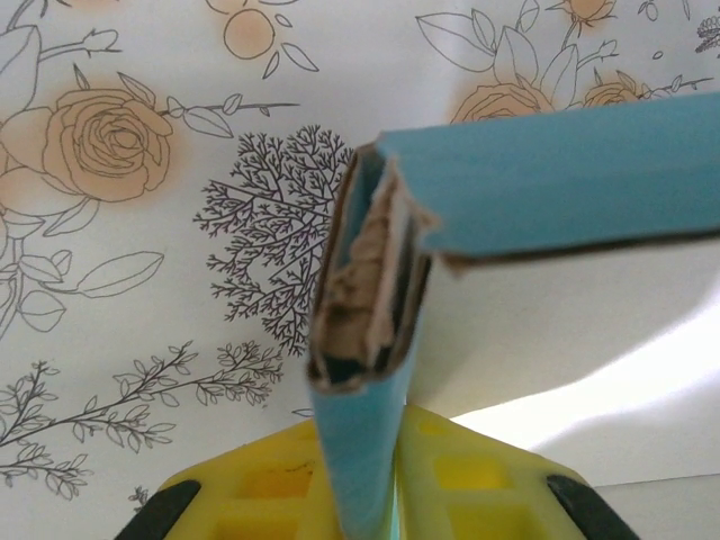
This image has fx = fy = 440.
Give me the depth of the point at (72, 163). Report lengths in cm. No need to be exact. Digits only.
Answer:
10
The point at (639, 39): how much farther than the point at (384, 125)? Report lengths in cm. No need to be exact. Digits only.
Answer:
2
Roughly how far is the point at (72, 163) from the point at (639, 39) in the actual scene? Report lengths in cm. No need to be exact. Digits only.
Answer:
17
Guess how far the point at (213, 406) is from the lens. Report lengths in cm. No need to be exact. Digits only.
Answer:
12
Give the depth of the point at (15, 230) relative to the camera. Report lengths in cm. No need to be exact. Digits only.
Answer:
10
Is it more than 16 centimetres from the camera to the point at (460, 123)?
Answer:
No
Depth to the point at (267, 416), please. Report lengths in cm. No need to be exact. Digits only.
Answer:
12
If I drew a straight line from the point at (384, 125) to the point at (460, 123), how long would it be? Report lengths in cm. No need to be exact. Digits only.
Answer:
2
